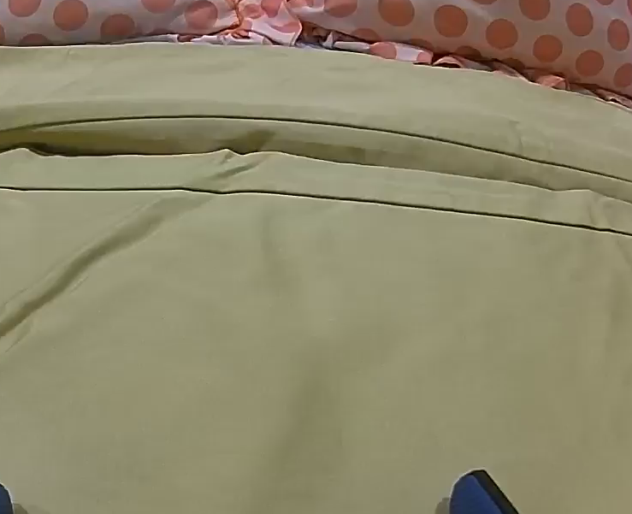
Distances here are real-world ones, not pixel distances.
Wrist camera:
Input: Please estimate how far pixel [202, 303] lies from pixel [345, 338].
Output: ~1.8 in
Input: what depth is pixel [385, 449] at
Output: Its depth is about 4.9 in.
Input: depth of pixel [202, 303]
Output: Close to 6.4 in.
Input: Pixel [421, 267] to pixel [380, 332], how far?
Output: The distance is about 1.5 in.
Input: What depth does the camera see pixel [421, 267] at?
Output: Looks like 7.4 in.
